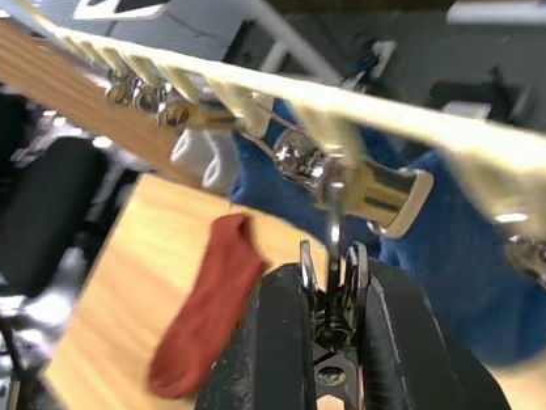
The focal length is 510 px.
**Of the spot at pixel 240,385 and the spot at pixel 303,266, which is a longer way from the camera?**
the spot at pixel 303,266

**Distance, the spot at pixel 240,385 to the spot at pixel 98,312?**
61.9 centimeters

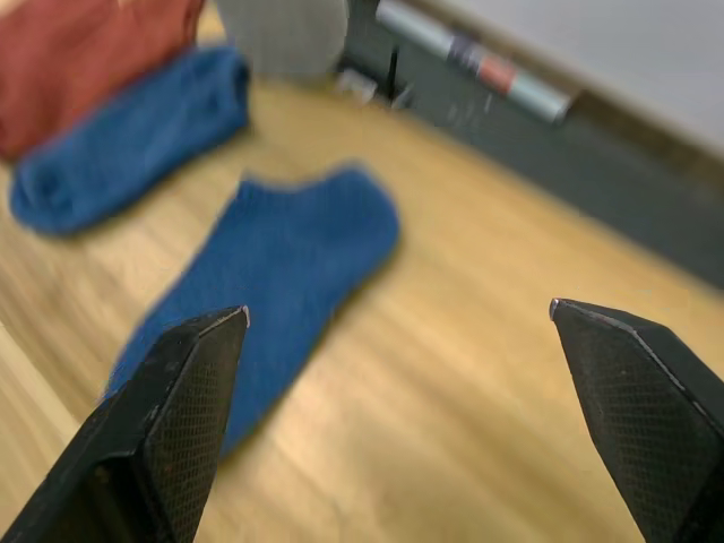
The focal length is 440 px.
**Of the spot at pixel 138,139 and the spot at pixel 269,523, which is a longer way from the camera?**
the spot at pixel 138,139

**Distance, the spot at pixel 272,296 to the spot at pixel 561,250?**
16.4 centimeters

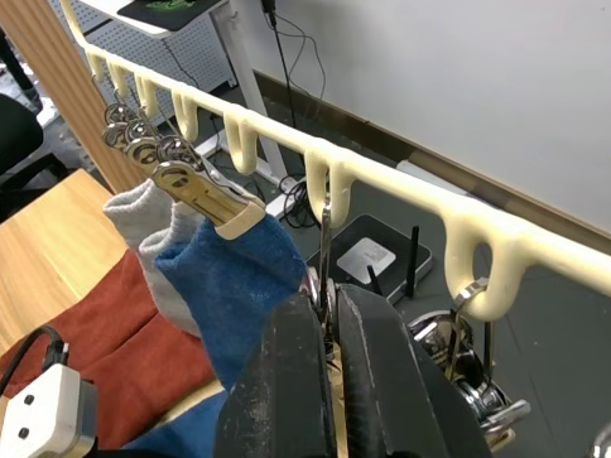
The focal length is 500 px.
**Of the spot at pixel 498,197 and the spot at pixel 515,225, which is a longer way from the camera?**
the spot at pixel 498,197

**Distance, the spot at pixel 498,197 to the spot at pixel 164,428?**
109.4 centimeters

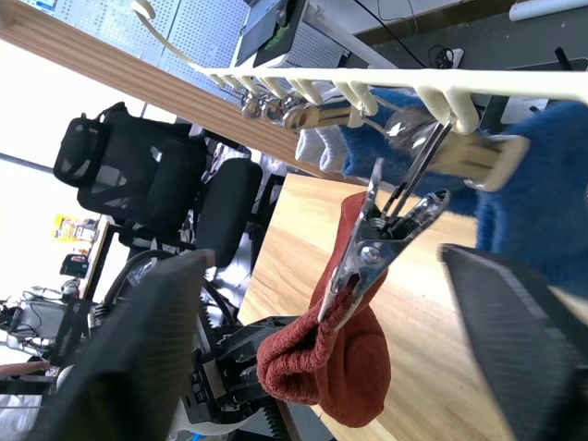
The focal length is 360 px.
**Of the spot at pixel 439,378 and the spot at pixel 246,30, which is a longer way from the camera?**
the spot at pixel 246,30

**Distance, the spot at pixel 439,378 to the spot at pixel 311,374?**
27.6 centimeters

